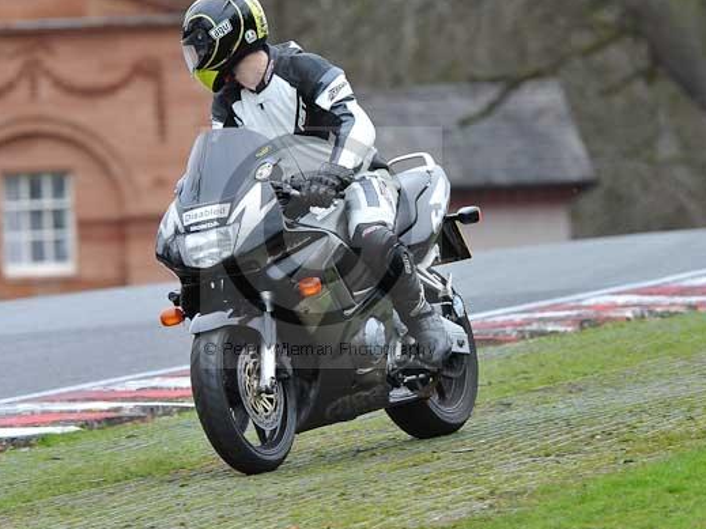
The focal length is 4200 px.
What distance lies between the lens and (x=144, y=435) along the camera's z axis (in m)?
20.3

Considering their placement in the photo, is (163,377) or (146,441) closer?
(146,441)

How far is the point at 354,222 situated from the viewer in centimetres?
1708

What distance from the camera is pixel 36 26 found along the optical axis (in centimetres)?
7282

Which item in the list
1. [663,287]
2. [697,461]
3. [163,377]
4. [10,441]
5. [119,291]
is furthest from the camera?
[119,291]

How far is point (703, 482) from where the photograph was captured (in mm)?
14005

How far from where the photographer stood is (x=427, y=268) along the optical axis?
18.4 meters

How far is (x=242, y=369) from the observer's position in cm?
1619

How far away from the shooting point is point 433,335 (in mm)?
17598

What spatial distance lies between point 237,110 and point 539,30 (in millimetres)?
53664

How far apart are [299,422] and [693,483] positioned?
3160 millimetres

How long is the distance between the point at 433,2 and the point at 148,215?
7.26 m

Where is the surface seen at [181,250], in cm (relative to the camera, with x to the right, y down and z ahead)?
(-66, -5, 1615)

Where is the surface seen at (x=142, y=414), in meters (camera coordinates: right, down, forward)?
(-1.11, 0.78, 22.00)

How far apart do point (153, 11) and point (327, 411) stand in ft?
186

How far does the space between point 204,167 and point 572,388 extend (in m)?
4.09

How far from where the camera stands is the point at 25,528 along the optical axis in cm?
1538

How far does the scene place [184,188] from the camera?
648 inches

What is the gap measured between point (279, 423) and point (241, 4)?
1707 mm

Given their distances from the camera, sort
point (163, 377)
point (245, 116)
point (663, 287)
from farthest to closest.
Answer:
point (663, 287) > point (163, 377) > point (245, 116)

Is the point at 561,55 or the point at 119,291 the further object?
the point at 561,55

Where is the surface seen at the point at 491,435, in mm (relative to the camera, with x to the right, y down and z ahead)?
(580, 717, 17555)

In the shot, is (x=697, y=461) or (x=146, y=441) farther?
(x=146, y=441)
